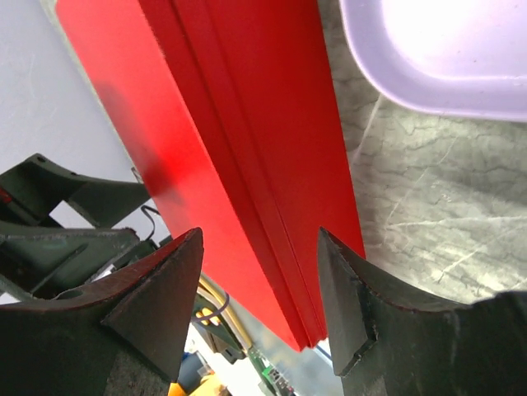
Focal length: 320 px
Find the left/right offset of the tray located at <447, 57> relative to the tips of the gripper.
(a) 2.7 in right
(b) 2.7 in left
=> (a) 2.7 in right
What's the approach distance from the fingertips to the tray located at <447, 57>?
(a) 0.6 in
(b) 1.1 in
=> (b) 1.1 in
